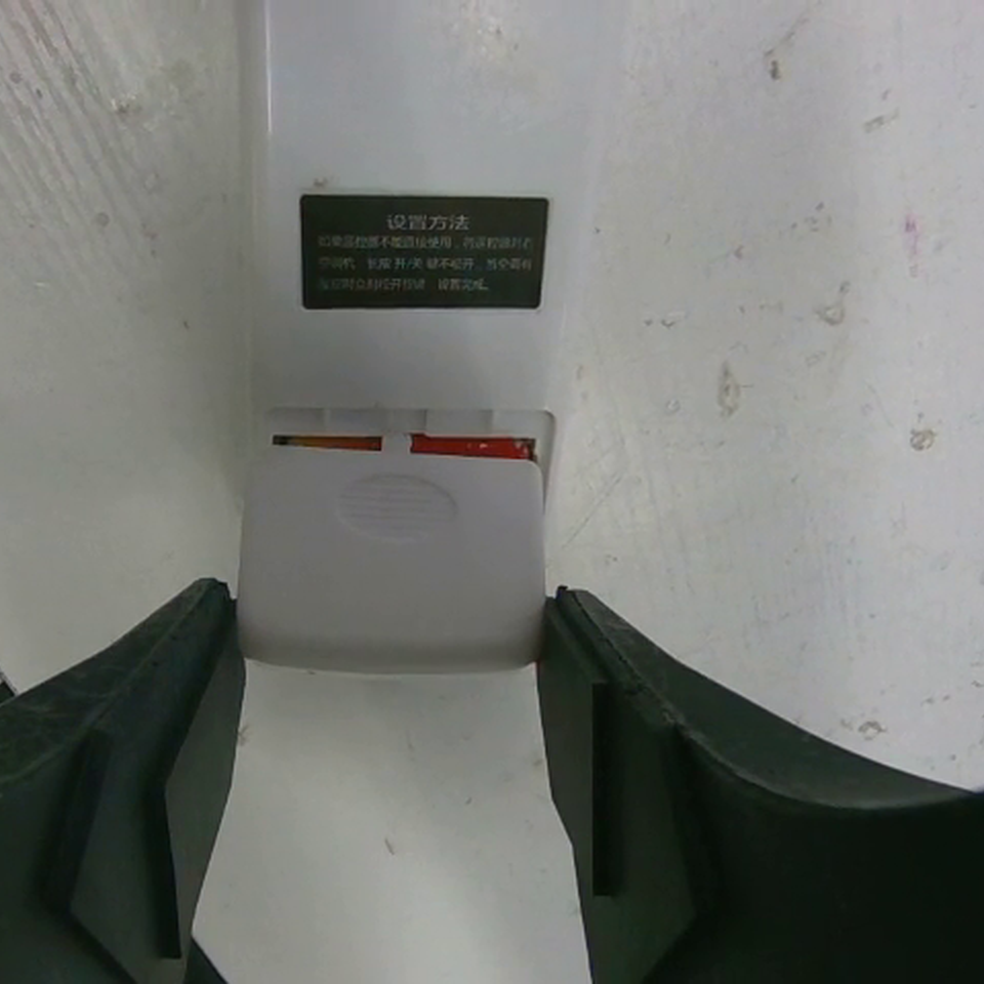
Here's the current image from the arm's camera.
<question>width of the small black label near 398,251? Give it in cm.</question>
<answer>approx. 1.6 cm</answer>
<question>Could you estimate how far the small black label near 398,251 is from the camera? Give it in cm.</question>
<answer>approx. 13.4 cm</answer>
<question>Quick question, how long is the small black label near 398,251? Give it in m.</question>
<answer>approx. 0.037 m</answer>
